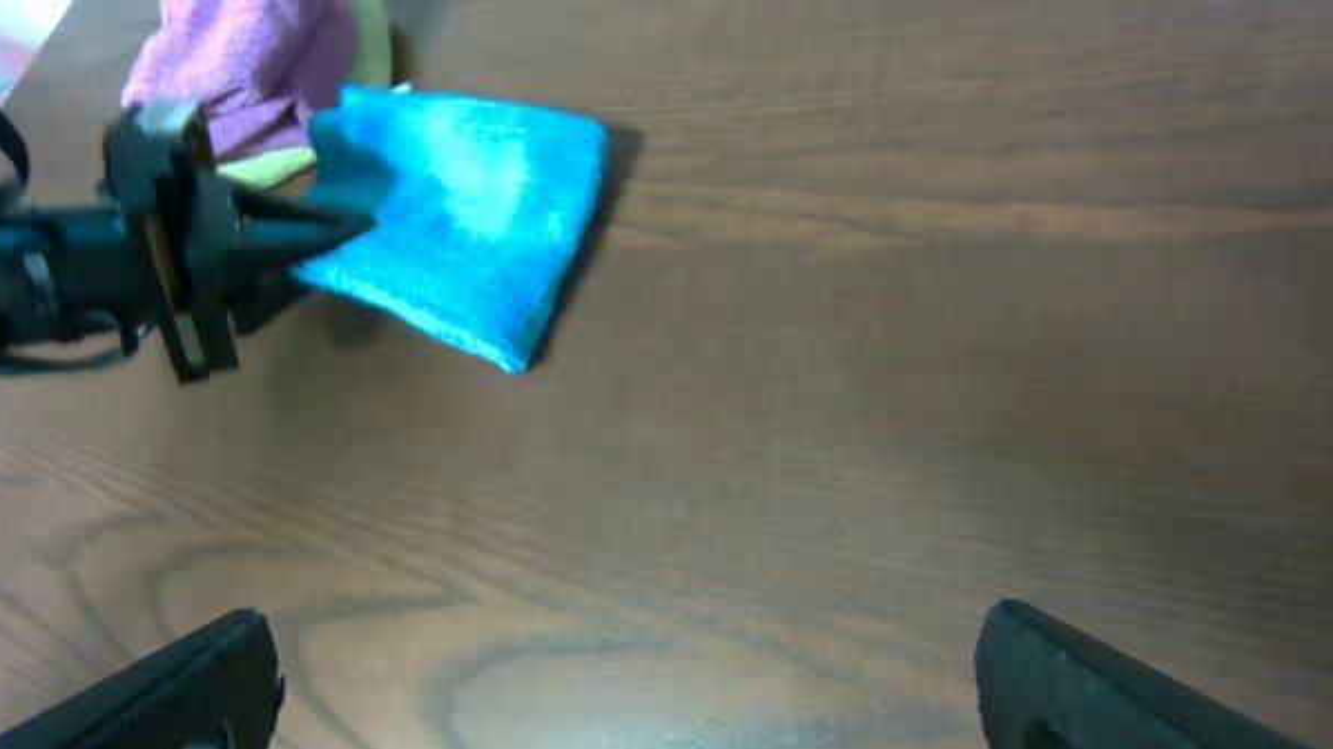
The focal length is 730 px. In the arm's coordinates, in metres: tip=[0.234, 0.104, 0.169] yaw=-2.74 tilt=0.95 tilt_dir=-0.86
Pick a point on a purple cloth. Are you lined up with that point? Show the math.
Purple cloth: at (250, 56)
Where the gripper would land if lowered straight down: (823, 720)
Offset right in the image ≈ -0.266 m
Offset up in the image ≈ 0.346 m
Image right, in the arm's axes = (cos(yaw), sin(yaw)) = (cos(-2.74), sin(-2.74)) = (-0.920, -0.391)
Image up, in the arm's axes = (-sin(yaw), cos(yaw)) = (0.391, -0.920)
Move = offset right × image right + offset up × image up = -0.266 × (-0.920, -0.391) + 0.346 × (0.391, -0.920) = (0.380, -0.214) m
Target = tip + move = (0.234, 0.104) + (0.380, -0.214) = (0.614, -0.110) m
Distance to move = √(0.380² + (-0.214)²) = 0.436 m
Lined up (within 0.02 m)? 0.436 ≥ 0.02, so no
